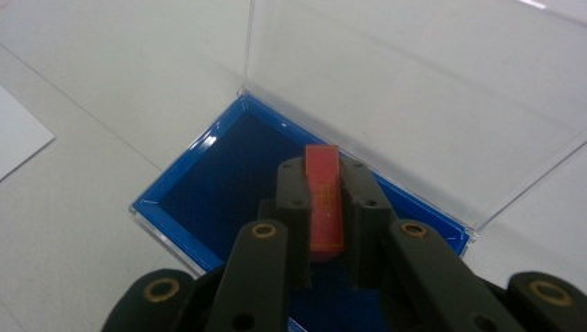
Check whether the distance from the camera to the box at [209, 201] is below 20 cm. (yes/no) Yes.
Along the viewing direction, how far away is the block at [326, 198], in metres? 0.093 m.
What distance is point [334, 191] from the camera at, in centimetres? 9.4 cm.
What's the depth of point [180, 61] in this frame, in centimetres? 20.2 cm.
